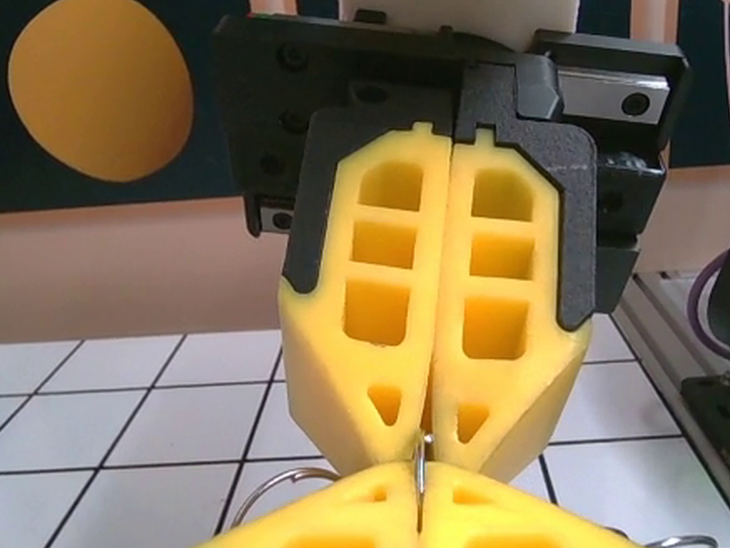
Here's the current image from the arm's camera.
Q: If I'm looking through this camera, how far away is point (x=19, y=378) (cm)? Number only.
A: 59.8
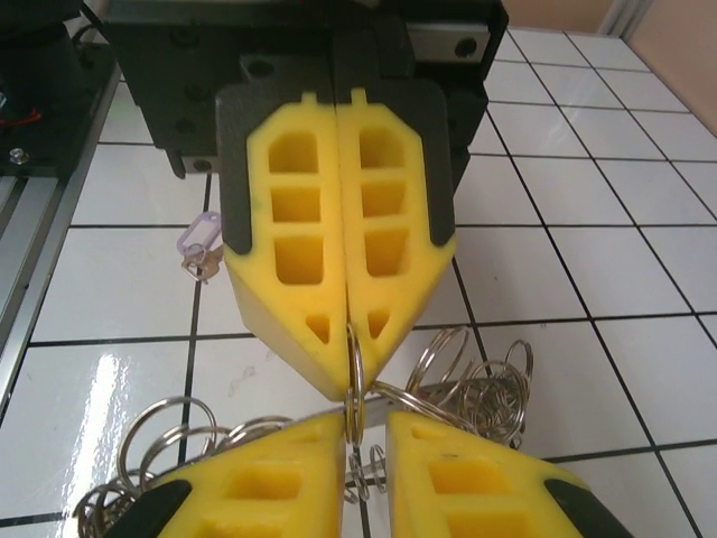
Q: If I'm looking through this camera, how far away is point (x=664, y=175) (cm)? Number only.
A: 48.3
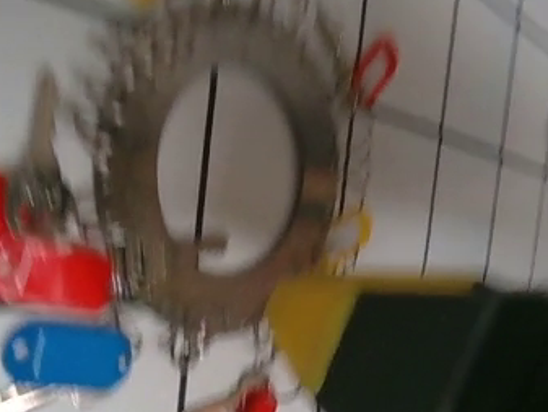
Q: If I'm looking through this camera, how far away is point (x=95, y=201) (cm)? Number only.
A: 22.1
